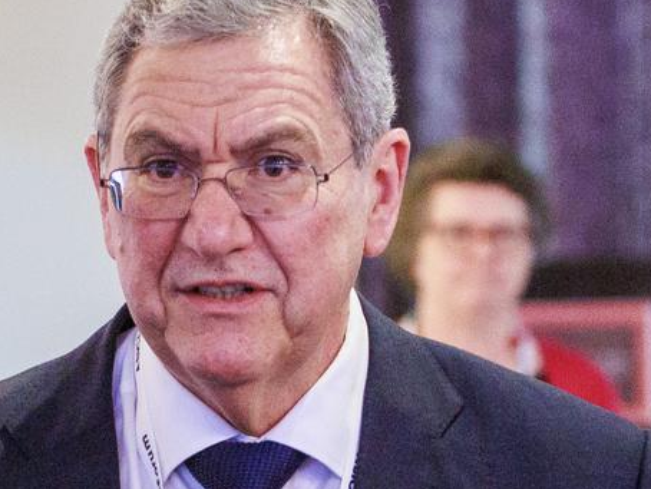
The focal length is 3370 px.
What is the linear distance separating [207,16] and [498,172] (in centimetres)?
384

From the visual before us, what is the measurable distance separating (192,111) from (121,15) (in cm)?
30

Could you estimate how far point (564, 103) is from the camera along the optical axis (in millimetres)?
7711

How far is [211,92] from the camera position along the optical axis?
3.56m

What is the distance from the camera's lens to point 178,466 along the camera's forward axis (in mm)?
3799

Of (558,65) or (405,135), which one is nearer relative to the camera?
(405,135)

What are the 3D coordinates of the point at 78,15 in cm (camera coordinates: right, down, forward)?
(-61, -57, 835)

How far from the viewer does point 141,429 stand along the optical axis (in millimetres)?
3879

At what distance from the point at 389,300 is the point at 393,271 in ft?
0.82

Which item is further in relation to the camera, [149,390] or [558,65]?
[558,65]

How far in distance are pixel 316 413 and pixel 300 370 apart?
62 mm

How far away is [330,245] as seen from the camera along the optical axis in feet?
12.0

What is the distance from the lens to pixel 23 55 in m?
8.41

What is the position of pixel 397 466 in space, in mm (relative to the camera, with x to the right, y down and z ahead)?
(82, 251, 3806)

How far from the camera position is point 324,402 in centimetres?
384

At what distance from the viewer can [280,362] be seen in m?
3.65

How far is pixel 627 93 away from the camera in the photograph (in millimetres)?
7662

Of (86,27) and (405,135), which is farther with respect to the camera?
(86,27)

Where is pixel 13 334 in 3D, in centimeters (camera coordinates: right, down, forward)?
(-79, 23, 850)

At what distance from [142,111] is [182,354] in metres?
0.27

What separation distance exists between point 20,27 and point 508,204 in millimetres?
1578
